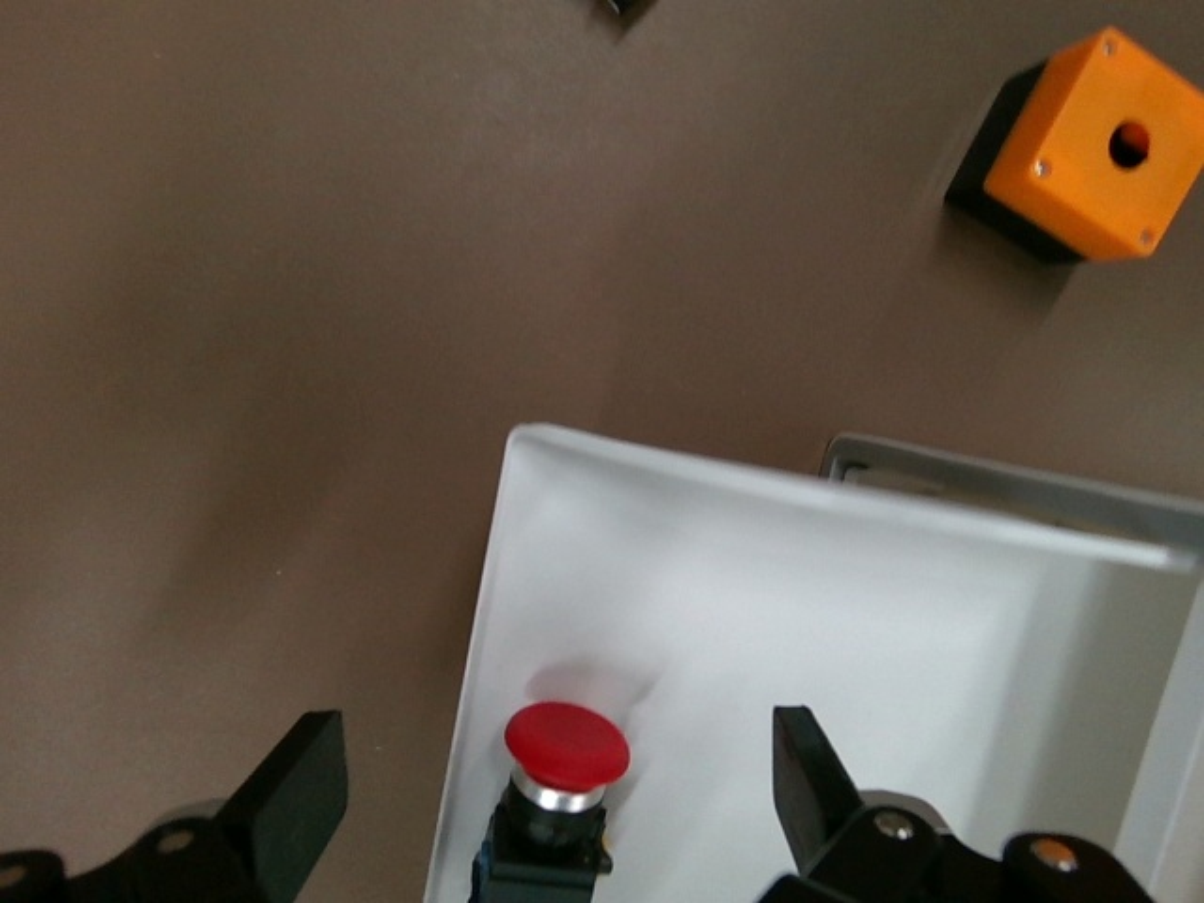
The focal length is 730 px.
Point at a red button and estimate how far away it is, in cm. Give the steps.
Position in the image: (570, 751)
Opposite edges: (504, 735), (630, 760)
Apparent size = sqrt((630 - 504)^2 + (760 - 735)^2) = 128 px
Physical size: about 3.7 cm
Depth = focal length * physical size / apparent size = 730 * 3.7 / 128 = 21.1 cm
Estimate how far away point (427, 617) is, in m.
0.382
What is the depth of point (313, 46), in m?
0.328
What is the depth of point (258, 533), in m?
0.361
